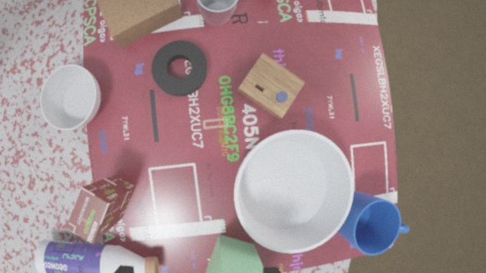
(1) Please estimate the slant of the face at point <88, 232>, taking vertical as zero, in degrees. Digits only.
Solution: 90
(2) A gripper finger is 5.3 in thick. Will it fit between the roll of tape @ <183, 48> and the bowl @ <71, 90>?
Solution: No
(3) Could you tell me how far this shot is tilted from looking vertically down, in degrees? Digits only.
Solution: 6
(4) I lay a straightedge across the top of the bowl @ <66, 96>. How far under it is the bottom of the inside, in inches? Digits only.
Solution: 1.6
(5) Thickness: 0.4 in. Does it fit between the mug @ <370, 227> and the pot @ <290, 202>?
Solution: No
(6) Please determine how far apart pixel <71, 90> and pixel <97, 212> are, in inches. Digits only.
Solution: 7.6
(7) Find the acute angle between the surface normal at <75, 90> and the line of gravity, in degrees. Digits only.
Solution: 0
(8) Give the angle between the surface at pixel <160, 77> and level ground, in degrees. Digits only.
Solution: 0
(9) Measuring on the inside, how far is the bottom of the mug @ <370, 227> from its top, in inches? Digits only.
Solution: 2.9
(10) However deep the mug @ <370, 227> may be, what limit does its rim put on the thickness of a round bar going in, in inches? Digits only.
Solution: 2.6
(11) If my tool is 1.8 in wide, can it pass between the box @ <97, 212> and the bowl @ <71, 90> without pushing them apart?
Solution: Yes
